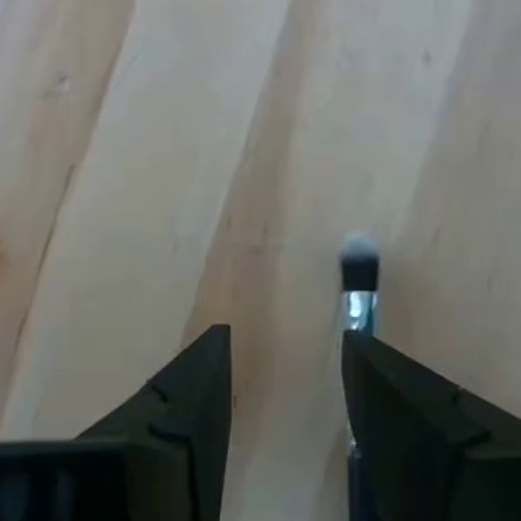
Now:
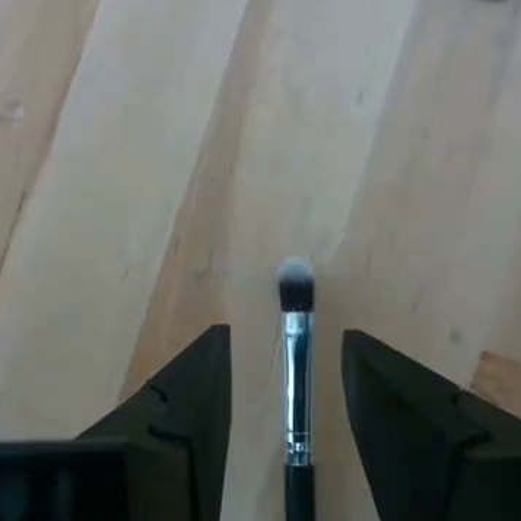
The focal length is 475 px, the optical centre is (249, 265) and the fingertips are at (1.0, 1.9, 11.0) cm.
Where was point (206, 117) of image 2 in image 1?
[258, 87]
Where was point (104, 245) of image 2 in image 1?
[153, 221]
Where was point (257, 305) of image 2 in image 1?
[317, 281]
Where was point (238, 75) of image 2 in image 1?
[293, 42]
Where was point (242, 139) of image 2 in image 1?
[298, 110]
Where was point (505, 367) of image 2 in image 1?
out of view
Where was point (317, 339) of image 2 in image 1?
[382, 318]
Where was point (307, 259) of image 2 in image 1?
[370, 234]
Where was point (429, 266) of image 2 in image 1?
[506, 241]
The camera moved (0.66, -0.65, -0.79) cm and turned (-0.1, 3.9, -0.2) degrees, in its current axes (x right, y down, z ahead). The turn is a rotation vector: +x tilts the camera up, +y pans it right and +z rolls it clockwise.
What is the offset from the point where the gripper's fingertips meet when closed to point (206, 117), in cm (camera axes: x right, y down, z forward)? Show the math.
Match in image 1: (258, 87)
Lens distortion: small
Without the rotation = (258, 87) rotated by (0.1, -3.9, 0.2) degrees = (226, 86)
Shift in y = 86 - 117 = -31 px
Pixels from centre = 86 - 265 = -179 px
Depth = (focal length × move down - pixels from centre × move ahead) / shift = (475 × (-0.65) - (-179) × (-0.79)) / (-31) = (-308.75 - 141.41) / (-31) = -450.16 / (-31) = 14.5 cm
Right of the camera = (x - centre x) × depth / focal length = (206 - 249) × 14.5 / 475 = -1.3 cm
Down from the camera = (y - centre y) × depth / focal length = (117 - 265) × 14.5 / 475 = -4.5 cm
From the fingertips = (right, down, depth) - fingertips = (-1.3, -4.5, 14.5) - (1.0, 1.9, 11.0) = (-2.3, -6.4, 3.5) cm
Between the fingers? no
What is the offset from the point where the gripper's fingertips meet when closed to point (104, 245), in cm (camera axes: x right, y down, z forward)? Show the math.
Match in image 1: (153, 221)
Lens distortion: small
Without the rotation = (153, 221) rotated by (0.1, -3.9, 0.2) degrees = (119, 219)
Shift in y = 219 - 245 = -26 px
Pixels from centre = 219 - 265 = -46 px
Depth = (focal length × move down - pixels from centre × move ahead) / shift = (475 × (-0.65) - (-46) × (-0.79)) / (-26) = (-308.75 - 36.34) / (-26) = -345.09 / (-26) = 13.3 cm
Right of the camera = (x - centre x) × depth / focal length = (104 - 249) × 13.3 / 475 = -4.1 cm
Down from the camera = (y - centre y) × depth / focal length = (245 - 265) × 13.3 / 475 = -0.6 cm
From the fingertips = (right, down, depth) - fingertips = (-4.1, -0.6, 13.3) - (1.0, 1.9, 11.0) = (-5.1, -2.5, 2.3) cm
Between the fingers? no
